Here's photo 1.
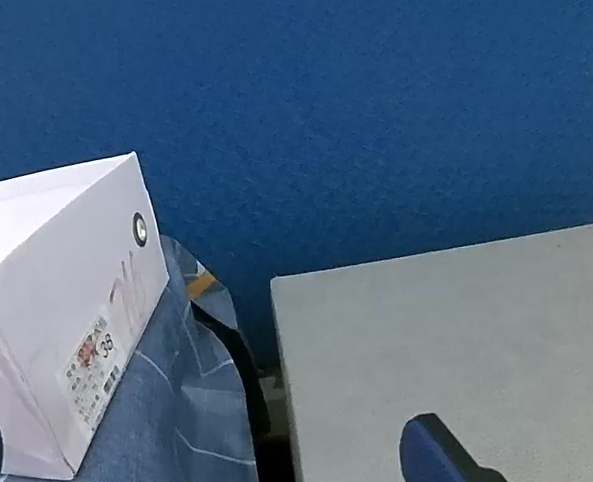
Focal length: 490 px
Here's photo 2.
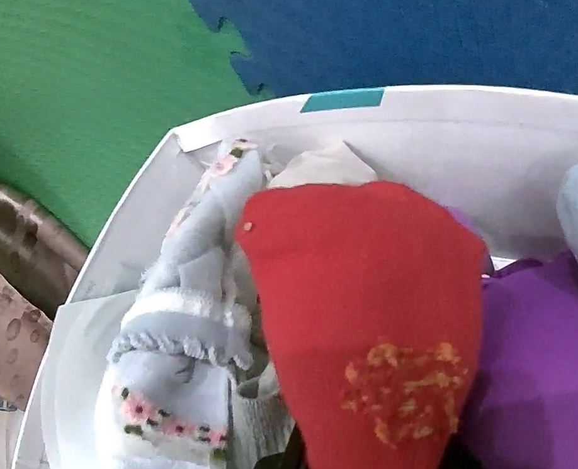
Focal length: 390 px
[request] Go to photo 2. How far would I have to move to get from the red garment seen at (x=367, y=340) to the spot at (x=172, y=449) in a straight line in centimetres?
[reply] I get 8.3 cm.
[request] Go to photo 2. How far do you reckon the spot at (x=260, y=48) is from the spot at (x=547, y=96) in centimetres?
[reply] I'd say 24.3 cm.
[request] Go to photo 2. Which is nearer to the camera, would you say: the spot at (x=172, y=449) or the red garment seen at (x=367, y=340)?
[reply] The red garment seen at (x=367, y=340) is closer.
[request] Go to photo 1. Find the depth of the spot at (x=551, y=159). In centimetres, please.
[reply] 58.8 cm.
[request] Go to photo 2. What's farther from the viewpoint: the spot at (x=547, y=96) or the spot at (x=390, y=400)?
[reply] The spot at (x=547, y=96) is deeper.
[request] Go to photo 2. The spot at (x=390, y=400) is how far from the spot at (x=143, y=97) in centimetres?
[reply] Best guess: 39.7 cm.
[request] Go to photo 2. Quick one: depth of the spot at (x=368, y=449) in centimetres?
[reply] Close to 8.1 cm.
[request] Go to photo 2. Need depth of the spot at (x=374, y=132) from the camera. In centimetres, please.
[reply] 15.8 cm or so.
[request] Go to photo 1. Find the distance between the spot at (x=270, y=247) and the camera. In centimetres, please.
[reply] Close to 59.2 cm.
